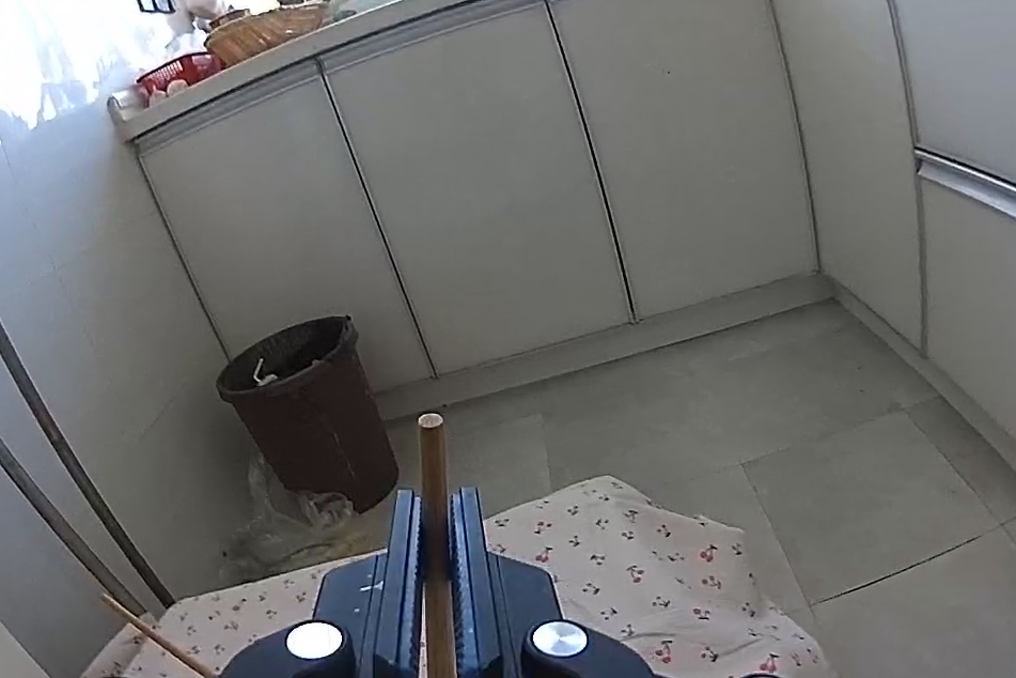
Q1. Wider than 300 mm? I mean the dark bin located at column 315, row 422. Yes or no?
A1. no

Q2. Please tell me the depth of the dark bin located at column 315, row 422 as seen from the camera. Report lengths in millimeters.
A2. Maybe 1037 mm.

